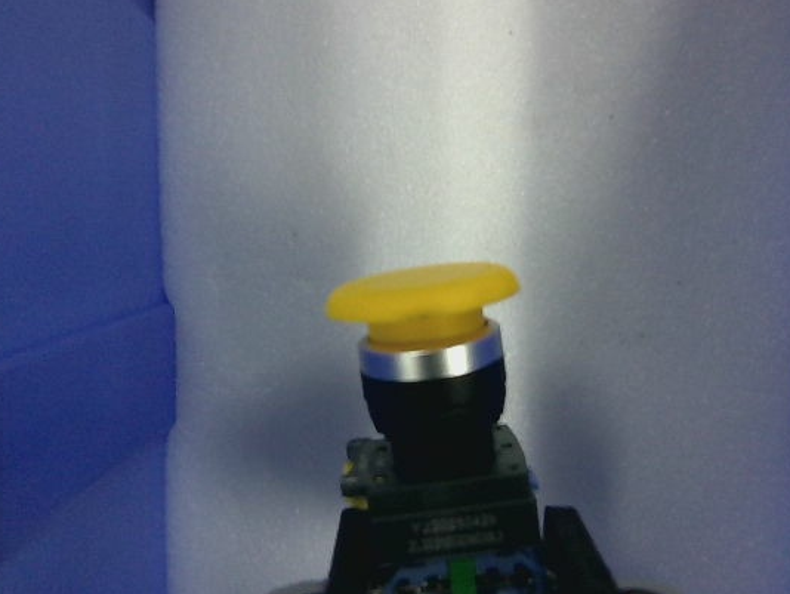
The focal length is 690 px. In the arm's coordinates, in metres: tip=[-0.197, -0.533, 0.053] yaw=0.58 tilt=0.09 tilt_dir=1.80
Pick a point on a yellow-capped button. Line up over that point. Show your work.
Yellow-capped button: pixel (416, 308)
Spot straight below the gripper: (445, 497)
Offset right in the picture ≈ -0.009 m
Offset up in the picture ≈ 0.057 m
Picture right, in the arm's axes = (cos(yaw), sin(yaw)) = (cos(0.58), sin(0.58)) = (0.836, 0.548)
Picture up, in the arm's axes = (-sin(yaw), cos(yaw)) = (-0.548, 0.836)
Move = offset right · picture right + offset up · picture up = -0.009 · (0.836, 0.548) + 0.057 · (-0.548, 0.836) = (-0.039, 0.043) m
New position = tip + move = (-0.197, -0.533) + (-0.039, 0.043) = (-0.236, -0.490) m
Distance to move = √((-0.039)² + 0.043²) = 0.058 m
Lined up before moving (within 0.02 m)? 0.058 ≥ 0.02, so no
